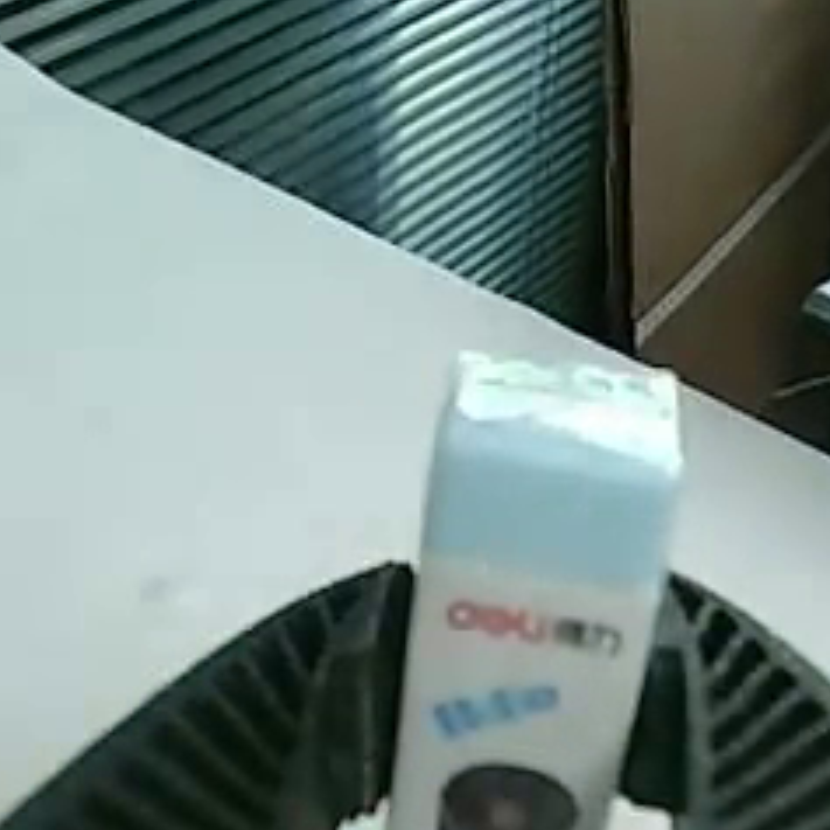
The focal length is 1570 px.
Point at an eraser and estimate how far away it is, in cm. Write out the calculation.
Position in the image: (544, 569)
Edges: (399, 723), (621, 754)
Apparent span = sqrt((621 - 399)**2 + (754 - 723)**2) = 224 px
True span ~ 1.8 cm
Depth = focal length * true span / apparent span = 1570 * 1.8 / 224 = 12.6 cm
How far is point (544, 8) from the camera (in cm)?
136.4
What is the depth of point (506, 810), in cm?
13.1
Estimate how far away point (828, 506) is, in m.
0.603
